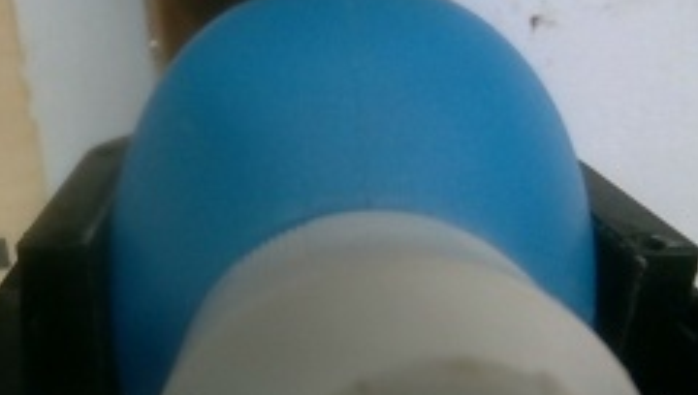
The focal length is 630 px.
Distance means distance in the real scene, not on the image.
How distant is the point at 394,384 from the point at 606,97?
1.205ft

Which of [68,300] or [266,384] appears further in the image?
[68,300]

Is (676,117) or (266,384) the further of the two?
(676,117)

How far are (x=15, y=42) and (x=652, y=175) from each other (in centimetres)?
38.4

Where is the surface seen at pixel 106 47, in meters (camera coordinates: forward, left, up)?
(0.350, 0.142, 0.088)

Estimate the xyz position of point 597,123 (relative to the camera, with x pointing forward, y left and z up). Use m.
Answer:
(0.382, -0.141, 0.043)

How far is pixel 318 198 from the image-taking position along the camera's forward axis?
68 millimetres

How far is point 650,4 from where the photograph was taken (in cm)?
36.9

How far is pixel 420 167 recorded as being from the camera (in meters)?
0.07

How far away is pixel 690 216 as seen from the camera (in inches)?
15.66

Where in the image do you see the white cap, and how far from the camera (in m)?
(399, 390), 0.048 m

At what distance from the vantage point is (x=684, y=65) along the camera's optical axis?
37.8 cm

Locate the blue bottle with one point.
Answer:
(344, 117)

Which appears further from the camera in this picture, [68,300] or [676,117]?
[676,117]

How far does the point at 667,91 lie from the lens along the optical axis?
1.249 ft

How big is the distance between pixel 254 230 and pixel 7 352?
0.092 feet

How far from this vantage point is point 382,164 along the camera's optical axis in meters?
0.07

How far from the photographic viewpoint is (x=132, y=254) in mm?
75
